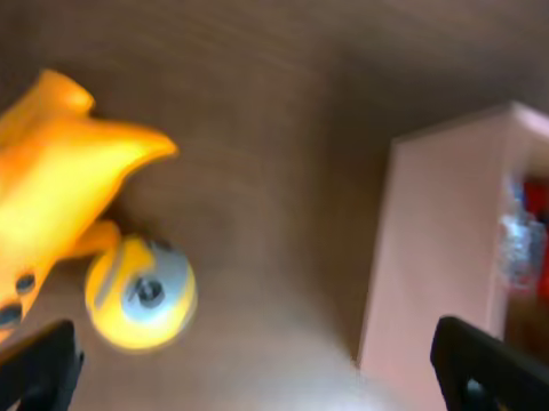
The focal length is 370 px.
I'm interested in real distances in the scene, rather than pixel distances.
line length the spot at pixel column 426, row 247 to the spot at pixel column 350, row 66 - 5.9 inches
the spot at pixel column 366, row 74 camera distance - 11.8 inches
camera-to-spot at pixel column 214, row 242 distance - 9.6 inches
